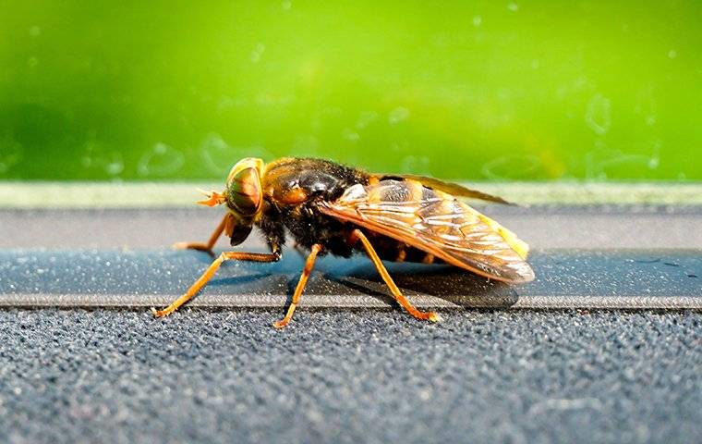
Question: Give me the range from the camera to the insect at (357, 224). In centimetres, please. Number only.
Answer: 6.7

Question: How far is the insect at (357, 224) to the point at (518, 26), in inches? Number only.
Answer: 1.4

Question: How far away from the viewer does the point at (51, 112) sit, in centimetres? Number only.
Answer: 9.4

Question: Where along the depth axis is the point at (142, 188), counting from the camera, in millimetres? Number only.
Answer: 95

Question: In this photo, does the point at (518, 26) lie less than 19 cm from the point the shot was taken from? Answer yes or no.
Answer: yes

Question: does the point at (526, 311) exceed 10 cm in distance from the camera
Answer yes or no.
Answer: no

